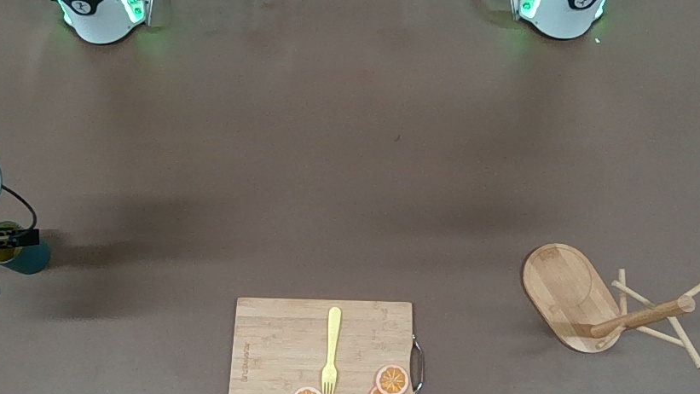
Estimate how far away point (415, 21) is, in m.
1.298
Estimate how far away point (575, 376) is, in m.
1.017
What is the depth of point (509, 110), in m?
1.213
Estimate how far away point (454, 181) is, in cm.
115.9
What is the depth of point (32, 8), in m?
1.335
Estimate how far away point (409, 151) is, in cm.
118.3
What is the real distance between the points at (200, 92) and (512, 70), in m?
0.695
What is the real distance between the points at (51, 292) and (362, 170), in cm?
66.0
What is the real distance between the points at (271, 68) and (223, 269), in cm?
46.8
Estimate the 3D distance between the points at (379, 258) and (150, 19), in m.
0.778
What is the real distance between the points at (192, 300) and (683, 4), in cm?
129.1
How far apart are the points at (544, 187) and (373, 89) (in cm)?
41.7
